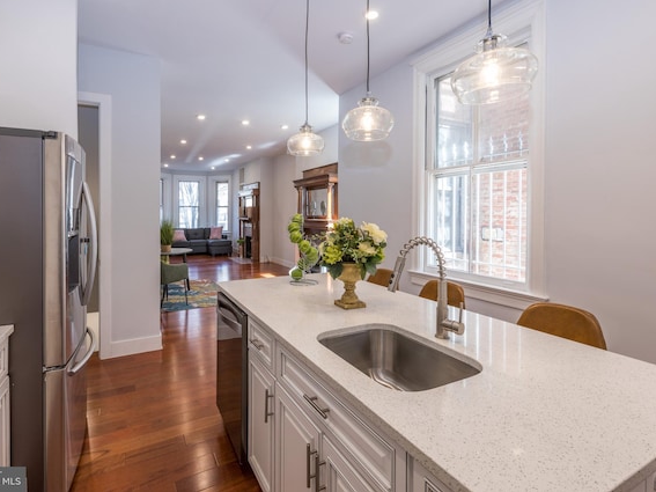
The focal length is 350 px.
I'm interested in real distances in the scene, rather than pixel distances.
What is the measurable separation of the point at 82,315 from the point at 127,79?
2527mm

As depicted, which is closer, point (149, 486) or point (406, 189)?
point (149, 486)

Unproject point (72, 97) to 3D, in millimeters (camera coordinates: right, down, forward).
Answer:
(-1692, -980, 2283)

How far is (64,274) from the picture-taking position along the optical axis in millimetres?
1434

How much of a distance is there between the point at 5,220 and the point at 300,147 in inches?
79.5

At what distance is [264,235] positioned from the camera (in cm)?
981

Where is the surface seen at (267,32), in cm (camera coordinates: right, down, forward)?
(-52, -183, 302)

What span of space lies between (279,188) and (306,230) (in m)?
2.68

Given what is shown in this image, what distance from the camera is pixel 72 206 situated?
1539 mm

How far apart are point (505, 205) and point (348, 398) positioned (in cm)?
242

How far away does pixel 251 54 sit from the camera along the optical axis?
11.3 ft

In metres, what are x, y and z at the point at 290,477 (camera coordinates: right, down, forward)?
(-0.14, 0.87, 1.33)

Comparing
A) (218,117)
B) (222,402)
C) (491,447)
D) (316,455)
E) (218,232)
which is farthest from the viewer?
(218,232)

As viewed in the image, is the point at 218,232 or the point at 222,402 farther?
the point at 218,232

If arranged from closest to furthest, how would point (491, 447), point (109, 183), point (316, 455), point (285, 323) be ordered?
point (491, 447), point (316, 455), point (285, 323), point (109, 183)

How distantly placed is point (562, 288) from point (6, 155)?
10.0 feet

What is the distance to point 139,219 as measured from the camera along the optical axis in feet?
11.1

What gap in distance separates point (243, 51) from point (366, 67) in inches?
48.5

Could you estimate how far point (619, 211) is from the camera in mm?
2082

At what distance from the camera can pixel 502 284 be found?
2790 mm

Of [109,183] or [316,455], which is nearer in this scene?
[316,455]

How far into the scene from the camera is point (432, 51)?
315 centimetres

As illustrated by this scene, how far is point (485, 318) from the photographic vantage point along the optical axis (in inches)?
66.0
